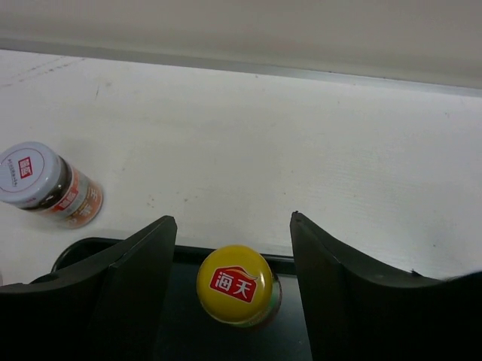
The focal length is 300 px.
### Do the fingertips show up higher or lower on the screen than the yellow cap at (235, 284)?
Higher.

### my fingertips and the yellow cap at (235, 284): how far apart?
About 0.034 metres.

